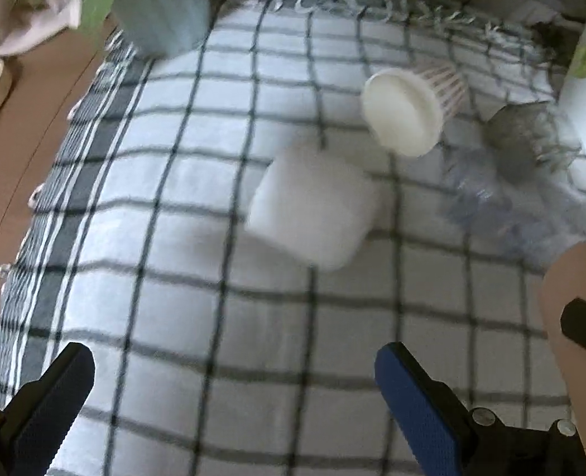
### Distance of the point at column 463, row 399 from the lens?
19.7 cm

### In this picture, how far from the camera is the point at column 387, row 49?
35.0 cm

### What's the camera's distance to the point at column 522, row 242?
20.5 cm

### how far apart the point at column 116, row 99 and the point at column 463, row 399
40.9 cm

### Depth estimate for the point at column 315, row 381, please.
20.2 cm

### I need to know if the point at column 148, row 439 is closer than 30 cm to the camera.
Yes

